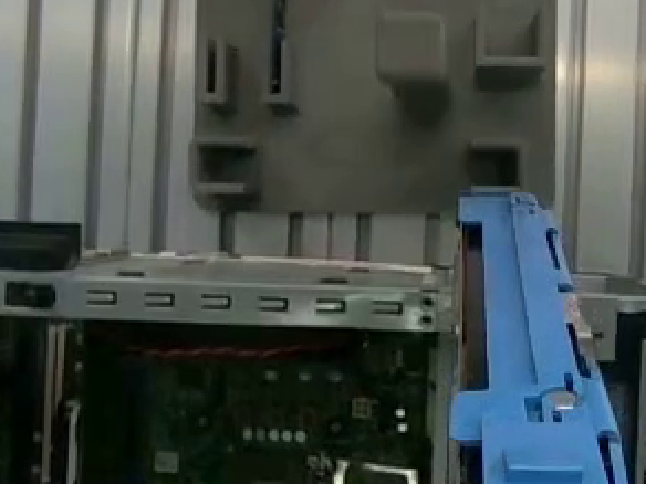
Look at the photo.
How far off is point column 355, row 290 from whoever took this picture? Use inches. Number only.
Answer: 13.4
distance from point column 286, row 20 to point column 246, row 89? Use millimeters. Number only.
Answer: 46
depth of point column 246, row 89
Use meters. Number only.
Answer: 0.513
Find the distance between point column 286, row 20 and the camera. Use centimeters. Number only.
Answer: 51.1
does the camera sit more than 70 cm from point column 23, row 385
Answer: no
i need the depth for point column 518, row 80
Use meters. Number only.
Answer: 0.477
